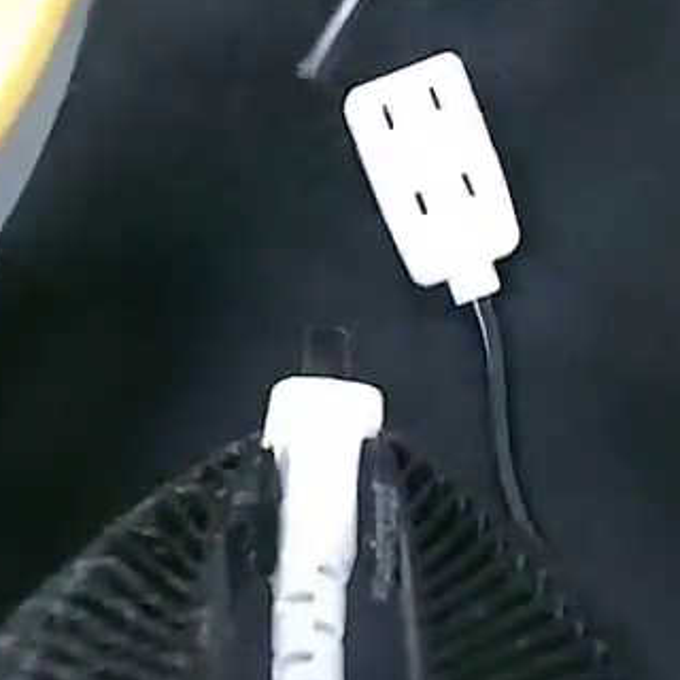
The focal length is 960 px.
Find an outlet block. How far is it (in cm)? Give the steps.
Location: (436, 171)
Endpoints: (396, 71), (481, 298)
Size in the image = √((481 - 396)² + (298 - 71)²) = 242 px
Real size ≈ 5.6 cm
Distance from the camera = focal length · real size / size in the image = 960 · 5.6 / 242 = 22.2 cm
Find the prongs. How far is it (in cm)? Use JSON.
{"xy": [330, 347], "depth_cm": 14.9}
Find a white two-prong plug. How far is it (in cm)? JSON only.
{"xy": [315, 532], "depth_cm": 12.8}
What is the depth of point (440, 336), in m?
0.25
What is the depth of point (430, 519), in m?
0.12
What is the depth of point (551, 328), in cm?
25.0
